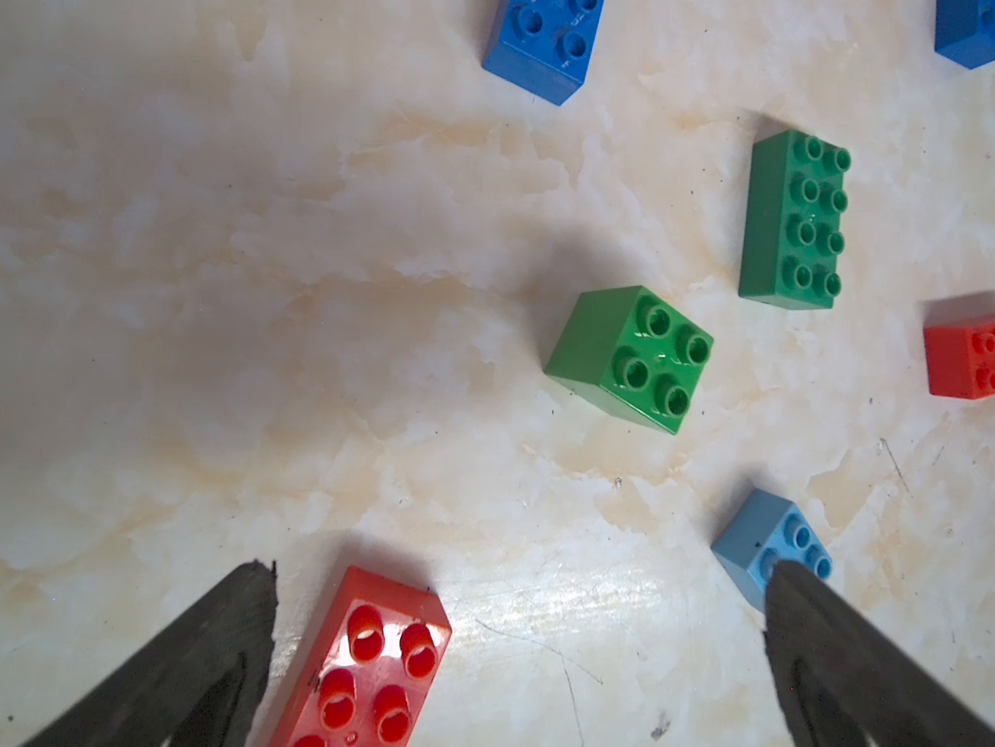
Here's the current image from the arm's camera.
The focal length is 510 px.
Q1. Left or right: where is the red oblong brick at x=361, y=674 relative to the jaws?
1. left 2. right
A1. 1.

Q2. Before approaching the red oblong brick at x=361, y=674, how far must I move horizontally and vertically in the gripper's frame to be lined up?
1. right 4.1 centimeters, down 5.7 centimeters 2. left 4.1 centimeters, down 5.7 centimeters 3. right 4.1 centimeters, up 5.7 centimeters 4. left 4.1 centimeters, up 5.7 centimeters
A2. 2.

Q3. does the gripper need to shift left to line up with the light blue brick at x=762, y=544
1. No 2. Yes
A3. 1.

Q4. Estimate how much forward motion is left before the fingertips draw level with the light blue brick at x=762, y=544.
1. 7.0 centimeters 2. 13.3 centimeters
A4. 1.

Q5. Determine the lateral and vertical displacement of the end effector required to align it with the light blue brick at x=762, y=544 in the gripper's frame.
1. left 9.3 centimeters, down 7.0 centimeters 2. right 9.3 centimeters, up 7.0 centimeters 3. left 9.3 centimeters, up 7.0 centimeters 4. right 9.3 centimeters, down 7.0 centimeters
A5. 4.

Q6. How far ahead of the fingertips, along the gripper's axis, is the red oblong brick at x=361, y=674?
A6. 2.0 centimeters

